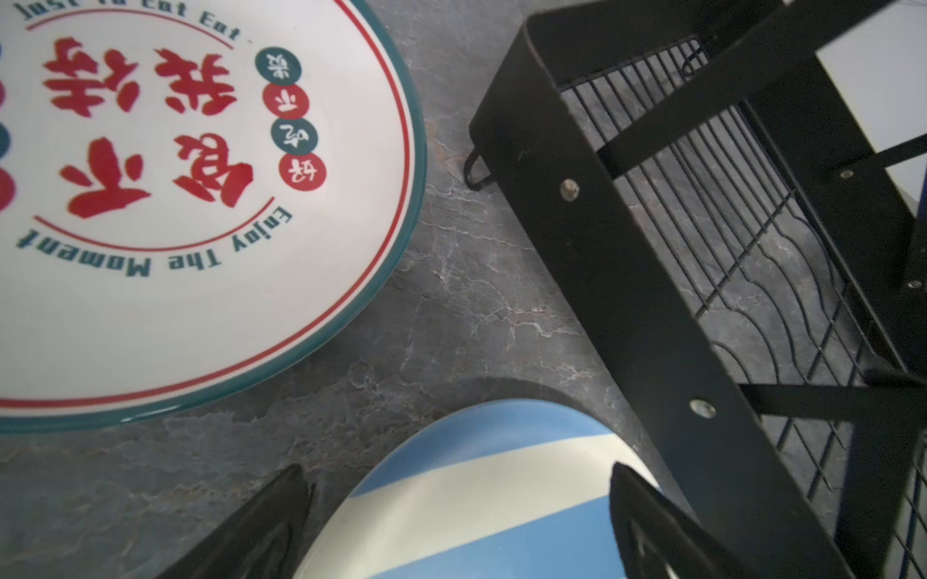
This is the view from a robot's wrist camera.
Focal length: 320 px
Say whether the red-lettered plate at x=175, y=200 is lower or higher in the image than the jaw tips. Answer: The red-lettered plate at x=175, y=200 is higher in the image.
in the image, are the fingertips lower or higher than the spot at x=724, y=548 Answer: The fingertips are higher in the image.
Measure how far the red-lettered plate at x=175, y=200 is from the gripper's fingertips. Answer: It's 13.7 cm.
